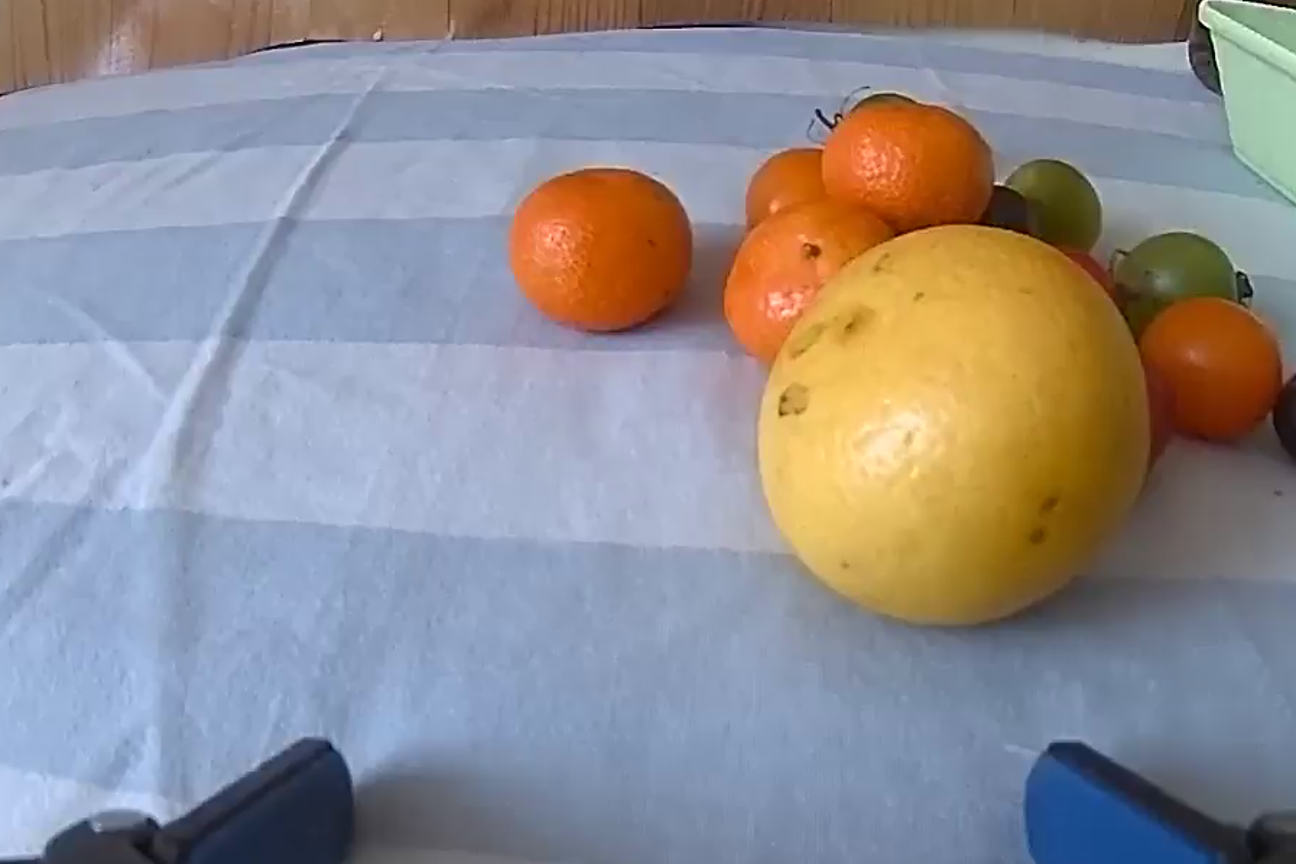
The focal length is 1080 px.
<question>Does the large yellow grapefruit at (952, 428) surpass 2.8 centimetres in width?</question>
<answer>yes</answer>
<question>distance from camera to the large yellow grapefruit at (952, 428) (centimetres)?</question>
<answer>The depth is 14.3 centimetres.</answer>
